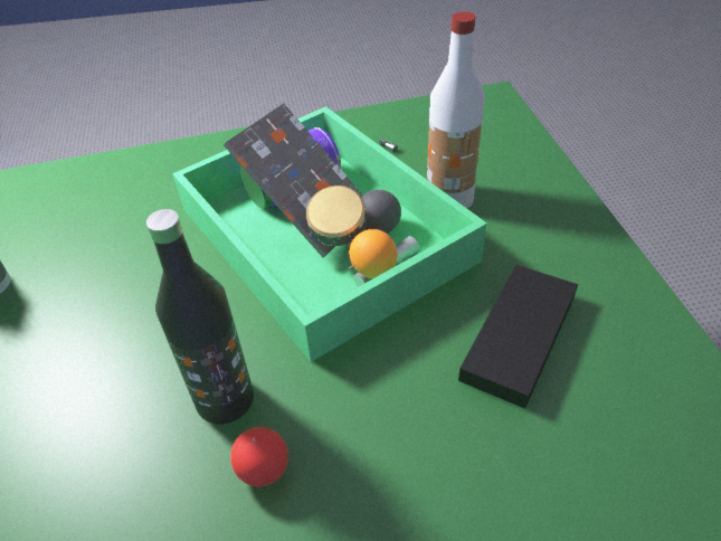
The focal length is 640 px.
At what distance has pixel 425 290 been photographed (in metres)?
0.899

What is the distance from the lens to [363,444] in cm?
74.7

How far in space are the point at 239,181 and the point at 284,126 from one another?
158 mm

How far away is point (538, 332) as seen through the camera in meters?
0.817

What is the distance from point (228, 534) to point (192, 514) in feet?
0.160

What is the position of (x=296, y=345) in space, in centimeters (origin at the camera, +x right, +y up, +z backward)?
(-8.6, -10.2, -85.1)

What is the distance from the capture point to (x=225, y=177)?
106.4cm

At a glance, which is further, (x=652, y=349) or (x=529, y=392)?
(x=652, y=349)

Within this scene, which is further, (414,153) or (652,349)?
(414,153)

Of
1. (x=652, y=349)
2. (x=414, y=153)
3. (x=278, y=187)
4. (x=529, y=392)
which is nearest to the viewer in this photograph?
(x=529, y=392)

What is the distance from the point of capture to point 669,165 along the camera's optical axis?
7.556 feet

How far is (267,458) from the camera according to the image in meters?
0.679

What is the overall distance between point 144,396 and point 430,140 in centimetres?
54.6

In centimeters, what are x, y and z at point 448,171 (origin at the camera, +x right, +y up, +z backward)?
(13.2, 14.9, -97.0)

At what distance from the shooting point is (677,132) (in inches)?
95.99

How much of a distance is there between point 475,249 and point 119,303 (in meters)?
0.526

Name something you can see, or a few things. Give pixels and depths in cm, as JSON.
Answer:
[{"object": "can", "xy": [337, 215], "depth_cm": 89.5}, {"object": "ball", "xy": [381, 210], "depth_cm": 94.3}]

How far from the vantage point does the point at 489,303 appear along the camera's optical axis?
0.891 meters
